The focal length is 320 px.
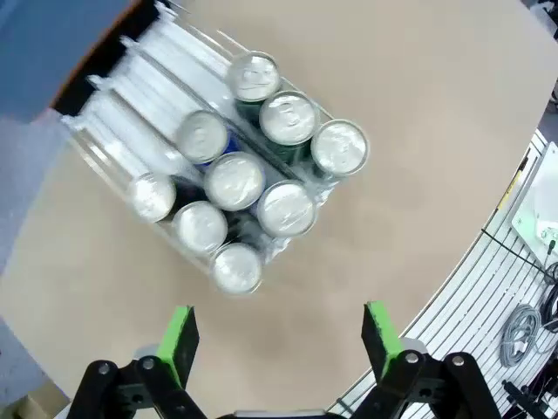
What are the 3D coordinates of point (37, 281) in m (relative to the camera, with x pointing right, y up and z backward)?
(-0.431, -0.124, -0.432)

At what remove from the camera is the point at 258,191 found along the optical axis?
0.276 metres

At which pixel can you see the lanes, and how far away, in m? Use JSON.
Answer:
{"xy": [149, 65], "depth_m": 0.411}

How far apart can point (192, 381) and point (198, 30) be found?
1.766ft

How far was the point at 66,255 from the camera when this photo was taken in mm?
428

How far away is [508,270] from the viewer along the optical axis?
0.541 m

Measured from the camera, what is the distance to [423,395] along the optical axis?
88mm

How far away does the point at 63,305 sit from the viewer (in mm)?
431

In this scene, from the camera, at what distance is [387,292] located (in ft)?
1.368

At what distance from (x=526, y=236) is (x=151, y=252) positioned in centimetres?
72.1

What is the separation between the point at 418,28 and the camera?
400 millimetres

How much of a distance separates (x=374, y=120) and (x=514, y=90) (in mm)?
284

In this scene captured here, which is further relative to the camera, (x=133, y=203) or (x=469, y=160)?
(x=469, y=160)

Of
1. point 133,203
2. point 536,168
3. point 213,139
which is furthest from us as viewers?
point 536,168

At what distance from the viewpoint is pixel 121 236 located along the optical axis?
423 millimetres

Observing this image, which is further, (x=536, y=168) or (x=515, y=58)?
(x=536, y=168)

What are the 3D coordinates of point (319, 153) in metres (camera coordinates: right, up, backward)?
(0.035, 0.052, -0.272)
